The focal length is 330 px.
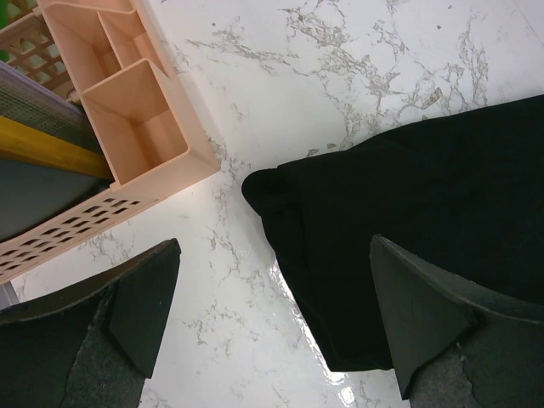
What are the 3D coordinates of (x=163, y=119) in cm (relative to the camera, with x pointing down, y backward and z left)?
(-8.8, -34.1, 11.7)

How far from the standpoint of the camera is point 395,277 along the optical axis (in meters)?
0.117

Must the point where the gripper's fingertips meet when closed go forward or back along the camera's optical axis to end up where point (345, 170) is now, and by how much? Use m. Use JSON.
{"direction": "forward", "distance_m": 0.131}

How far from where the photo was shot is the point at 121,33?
316 mm

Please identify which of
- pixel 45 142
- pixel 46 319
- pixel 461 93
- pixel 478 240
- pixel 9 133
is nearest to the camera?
pixel 46 319

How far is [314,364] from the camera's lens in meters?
0.318

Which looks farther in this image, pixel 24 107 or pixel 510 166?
pixel 510 166

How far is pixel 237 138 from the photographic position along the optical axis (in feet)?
1.103

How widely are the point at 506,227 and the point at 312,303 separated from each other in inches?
6.88

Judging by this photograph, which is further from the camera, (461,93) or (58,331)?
(461,93)

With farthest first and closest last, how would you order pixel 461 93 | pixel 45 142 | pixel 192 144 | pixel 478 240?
pixel 461 93 → pixel 478 240 → pixel 192 144 → pixel 45 142

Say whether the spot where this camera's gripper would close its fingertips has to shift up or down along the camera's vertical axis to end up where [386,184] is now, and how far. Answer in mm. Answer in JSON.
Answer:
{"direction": "up", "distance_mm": 37}

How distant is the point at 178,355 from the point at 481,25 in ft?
1.439

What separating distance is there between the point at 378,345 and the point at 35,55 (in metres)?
0.410

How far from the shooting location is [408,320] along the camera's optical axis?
0.349 feet

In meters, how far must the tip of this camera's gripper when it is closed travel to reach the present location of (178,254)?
0.044

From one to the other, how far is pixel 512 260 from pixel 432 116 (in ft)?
0.481

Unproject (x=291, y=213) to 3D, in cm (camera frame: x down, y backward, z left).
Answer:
(0.7, -28.8, -1.3)

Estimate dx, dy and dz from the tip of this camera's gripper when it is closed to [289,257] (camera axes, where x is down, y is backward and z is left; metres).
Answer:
(0.028, -0.147, -0.013)

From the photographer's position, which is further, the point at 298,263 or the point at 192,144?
the point at 298,263

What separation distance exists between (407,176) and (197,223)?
202mm

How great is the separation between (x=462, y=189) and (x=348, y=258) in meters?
0.112

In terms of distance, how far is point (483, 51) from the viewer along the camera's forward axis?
0.317 meters

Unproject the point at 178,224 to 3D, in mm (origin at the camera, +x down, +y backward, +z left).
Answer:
(20, -337, 99)

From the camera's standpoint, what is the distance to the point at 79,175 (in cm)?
22.6

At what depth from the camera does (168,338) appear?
1.091ft

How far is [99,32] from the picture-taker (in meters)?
0.308
